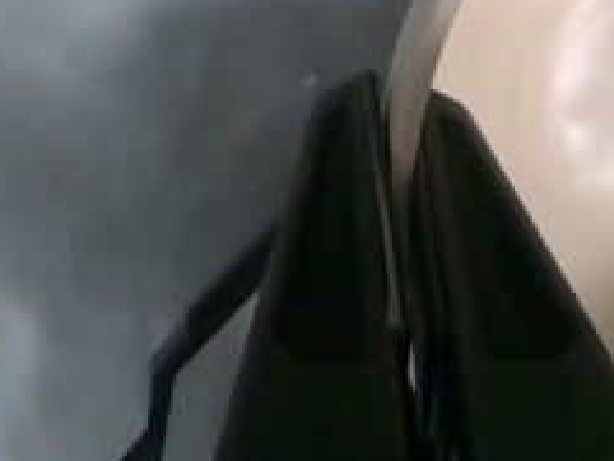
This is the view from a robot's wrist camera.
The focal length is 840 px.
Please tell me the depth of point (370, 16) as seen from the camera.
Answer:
Maybe 643 mm.
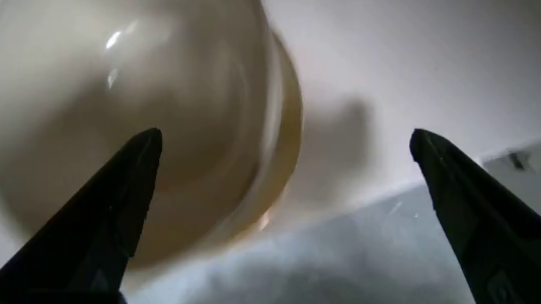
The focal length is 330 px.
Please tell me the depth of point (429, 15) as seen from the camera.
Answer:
Maybe 167 mm.
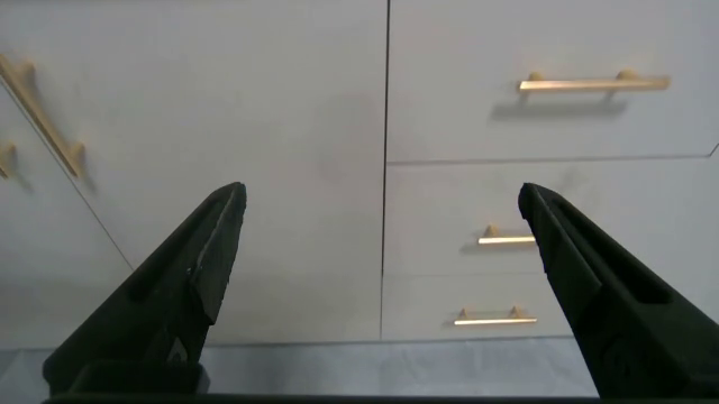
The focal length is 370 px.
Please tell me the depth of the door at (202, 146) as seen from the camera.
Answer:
Maybe 430 mm.
